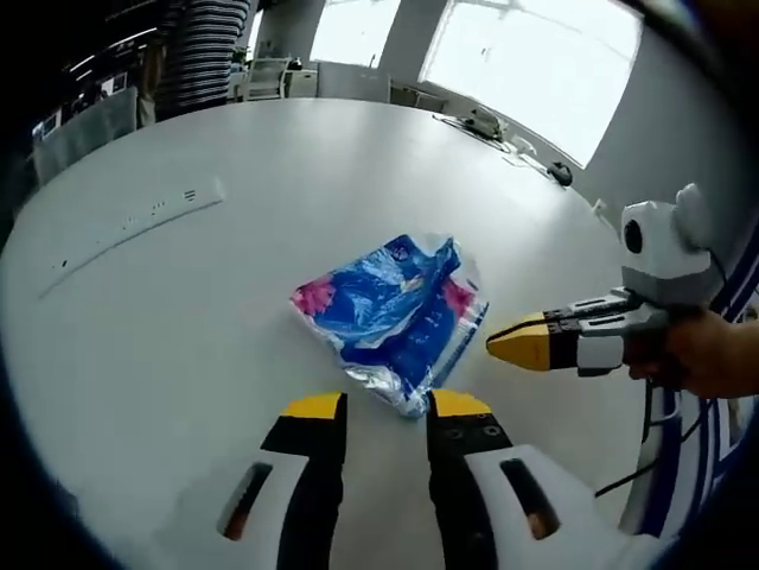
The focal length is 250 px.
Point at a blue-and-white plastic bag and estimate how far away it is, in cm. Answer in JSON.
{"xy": [399, 311], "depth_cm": 15.4}
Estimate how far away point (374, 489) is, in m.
0.10
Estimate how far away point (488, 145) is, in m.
0.83
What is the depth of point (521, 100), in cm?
141.8
